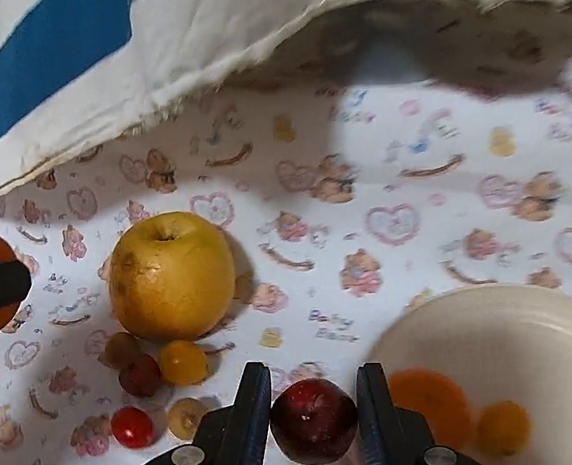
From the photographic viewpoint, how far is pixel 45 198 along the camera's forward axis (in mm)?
361

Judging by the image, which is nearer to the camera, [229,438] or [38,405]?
[229,438]

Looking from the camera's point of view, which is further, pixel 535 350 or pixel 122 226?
pixel 122 226

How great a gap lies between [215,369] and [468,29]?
317 millimetres

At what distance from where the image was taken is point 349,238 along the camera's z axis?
0.973 feet

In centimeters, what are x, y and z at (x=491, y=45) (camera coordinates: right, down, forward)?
(15.7, -15.0, 28.5)

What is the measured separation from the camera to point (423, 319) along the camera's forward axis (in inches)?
9.66

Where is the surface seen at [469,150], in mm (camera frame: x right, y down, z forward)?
(107, -50, 233)

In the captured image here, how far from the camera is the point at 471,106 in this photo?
22.3cm

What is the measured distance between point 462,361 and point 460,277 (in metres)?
0.07

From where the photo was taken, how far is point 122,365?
261 mm

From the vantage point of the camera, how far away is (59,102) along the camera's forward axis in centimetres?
23.6

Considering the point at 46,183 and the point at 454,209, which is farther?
the point at 46,183

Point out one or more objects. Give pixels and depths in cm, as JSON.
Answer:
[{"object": "yellow apple", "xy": [173, 275], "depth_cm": 25.1}, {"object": "red cherry tomato", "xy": [131, 427], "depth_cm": 20.9}, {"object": "dark red plum", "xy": [315, 419], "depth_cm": 11.1}, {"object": "bear-print cloth", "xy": [523, 226], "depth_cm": 24.9}, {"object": "yellow tomato", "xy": [182, 363], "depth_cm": 24.2}]

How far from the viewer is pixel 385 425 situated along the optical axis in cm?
8.4

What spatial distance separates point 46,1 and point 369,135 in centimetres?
22.2

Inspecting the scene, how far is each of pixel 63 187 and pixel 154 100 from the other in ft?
0.78

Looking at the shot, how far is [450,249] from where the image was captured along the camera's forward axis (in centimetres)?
27.5
